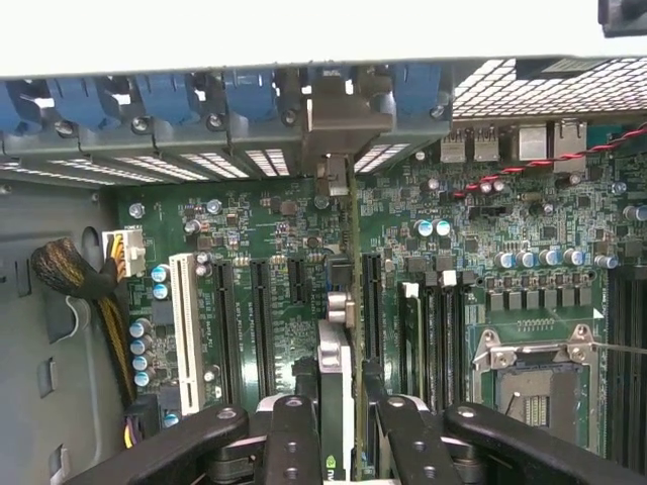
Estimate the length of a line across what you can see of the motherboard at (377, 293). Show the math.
True size ≈ 27.6 cm
Edges: (127, 288), (608, 298)
Size in pixels = √((608 − 127)² + (298 − 288)²) = 481 px
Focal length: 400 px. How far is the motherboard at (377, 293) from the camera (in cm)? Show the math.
Distance = focal length × true size / size in pixels = 400 × 27.6 / 481 = 23.0 cm
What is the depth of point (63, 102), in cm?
9.3
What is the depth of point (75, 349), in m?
0.181
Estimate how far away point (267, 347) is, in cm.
22.3
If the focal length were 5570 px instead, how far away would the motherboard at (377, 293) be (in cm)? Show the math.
Distance = focal length × true size / size in pixels = 5570 × 27.6 / 481 = 319.6 cm
